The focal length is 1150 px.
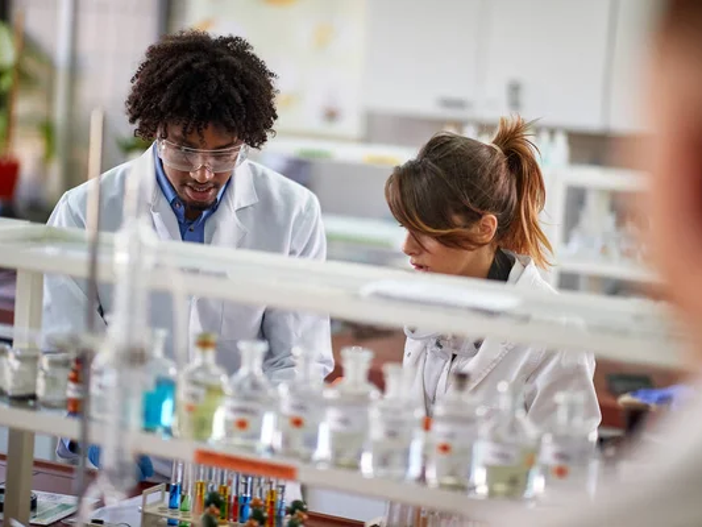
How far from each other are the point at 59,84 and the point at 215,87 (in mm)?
4368

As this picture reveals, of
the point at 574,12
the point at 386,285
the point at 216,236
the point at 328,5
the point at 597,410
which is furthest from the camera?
the point at 328,5

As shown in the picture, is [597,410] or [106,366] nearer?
[106,366]

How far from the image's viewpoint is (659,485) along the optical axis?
79 cm

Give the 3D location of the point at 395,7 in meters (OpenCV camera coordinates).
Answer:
(0.22, -1.27, 5.72)

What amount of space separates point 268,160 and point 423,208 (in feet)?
12.3

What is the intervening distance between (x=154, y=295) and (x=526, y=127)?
0.98 metres

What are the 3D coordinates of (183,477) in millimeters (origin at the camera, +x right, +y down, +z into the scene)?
(-338, 433, 2341)

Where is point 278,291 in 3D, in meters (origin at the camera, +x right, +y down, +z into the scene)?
(-0.11, 0.04, 1.72)

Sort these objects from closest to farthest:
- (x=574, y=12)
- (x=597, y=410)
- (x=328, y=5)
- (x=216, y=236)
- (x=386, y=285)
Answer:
(x=386, y=285) < (x=597, y=410) < (x=216, y=236) < (x=574, y=12) < (x=328, y=5)

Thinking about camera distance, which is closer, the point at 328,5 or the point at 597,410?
the point at 597,410

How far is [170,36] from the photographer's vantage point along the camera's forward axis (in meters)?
2.92

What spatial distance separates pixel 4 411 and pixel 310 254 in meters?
1.25

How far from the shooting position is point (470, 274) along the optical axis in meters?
2.52

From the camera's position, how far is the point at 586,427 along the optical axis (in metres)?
1.72

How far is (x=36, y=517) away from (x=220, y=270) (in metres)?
0.85

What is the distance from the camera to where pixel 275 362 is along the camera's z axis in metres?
2.84

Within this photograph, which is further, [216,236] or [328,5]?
[328,5]

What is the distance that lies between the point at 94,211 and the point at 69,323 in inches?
43.3

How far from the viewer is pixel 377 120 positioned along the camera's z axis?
6.26 meters

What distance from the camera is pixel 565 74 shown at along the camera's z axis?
5346 millimetres

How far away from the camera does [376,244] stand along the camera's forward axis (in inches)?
208

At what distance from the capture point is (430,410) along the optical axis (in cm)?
249
